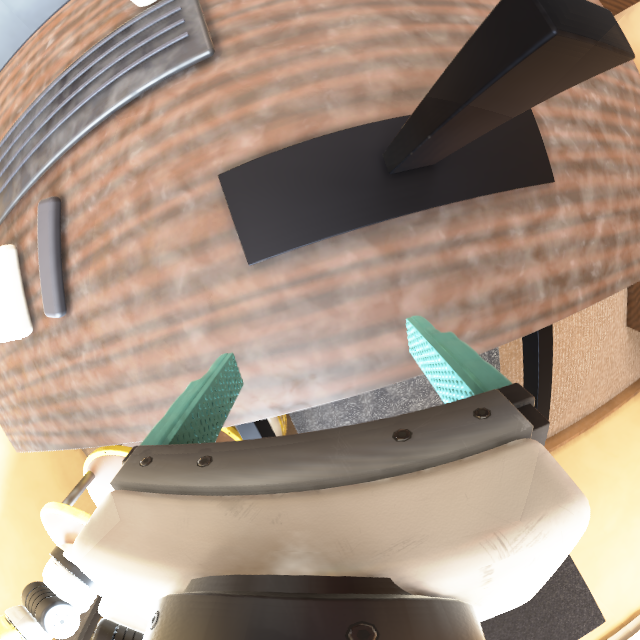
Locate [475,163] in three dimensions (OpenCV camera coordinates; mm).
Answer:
(192, -193, 295)

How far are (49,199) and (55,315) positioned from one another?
187 mm

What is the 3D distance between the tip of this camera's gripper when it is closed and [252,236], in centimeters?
20.3

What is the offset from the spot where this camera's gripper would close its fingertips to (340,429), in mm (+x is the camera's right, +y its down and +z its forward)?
(4, 7, -113)

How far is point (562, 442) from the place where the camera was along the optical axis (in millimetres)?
1231

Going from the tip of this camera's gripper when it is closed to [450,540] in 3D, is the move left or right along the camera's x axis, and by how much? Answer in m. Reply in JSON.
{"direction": "right", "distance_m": 0.019}

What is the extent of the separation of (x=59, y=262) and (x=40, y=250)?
0.04 m

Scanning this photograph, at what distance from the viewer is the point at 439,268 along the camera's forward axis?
34.4 cm

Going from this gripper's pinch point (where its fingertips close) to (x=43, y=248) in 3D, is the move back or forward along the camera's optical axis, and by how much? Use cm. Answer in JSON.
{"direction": "forward", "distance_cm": 12.8}

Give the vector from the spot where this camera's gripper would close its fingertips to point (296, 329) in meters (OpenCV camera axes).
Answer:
(-0.030, -0.009, 0.186)

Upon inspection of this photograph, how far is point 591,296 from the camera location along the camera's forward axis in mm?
344

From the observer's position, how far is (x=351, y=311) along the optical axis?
36.3 centimetres

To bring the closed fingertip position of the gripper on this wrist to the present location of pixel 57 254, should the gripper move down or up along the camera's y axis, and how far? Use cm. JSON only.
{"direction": "up", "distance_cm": 12.4}

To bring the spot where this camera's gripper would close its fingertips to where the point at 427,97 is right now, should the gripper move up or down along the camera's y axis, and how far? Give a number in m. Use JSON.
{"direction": "up", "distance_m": 0.162}

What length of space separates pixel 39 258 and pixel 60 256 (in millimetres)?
42

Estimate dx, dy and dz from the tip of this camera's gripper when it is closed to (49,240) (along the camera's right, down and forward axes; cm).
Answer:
(-42.1, -14.4, 12.7)

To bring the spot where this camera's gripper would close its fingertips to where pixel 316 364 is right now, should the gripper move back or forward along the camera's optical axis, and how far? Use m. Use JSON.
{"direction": "forward", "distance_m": 0.199}

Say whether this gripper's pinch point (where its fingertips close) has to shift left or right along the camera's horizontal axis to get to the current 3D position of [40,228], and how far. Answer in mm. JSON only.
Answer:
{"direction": "left", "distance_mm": 444}

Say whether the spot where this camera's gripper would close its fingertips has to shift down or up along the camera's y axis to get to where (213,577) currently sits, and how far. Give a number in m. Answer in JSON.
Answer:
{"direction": "down", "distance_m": 0.019}

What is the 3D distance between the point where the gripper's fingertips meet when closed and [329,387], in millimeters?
220
